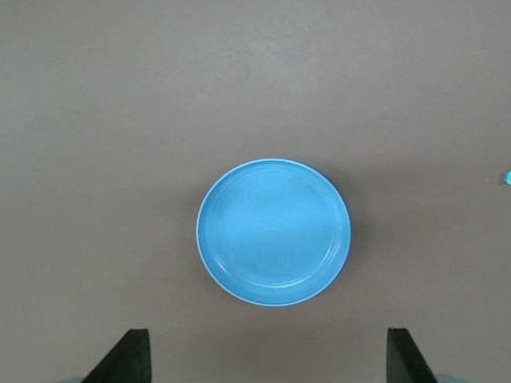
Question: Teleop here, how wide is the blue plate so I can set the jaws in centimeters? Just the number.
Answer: 19.7

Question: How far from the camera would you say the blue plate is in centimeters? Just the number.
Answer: 53.3

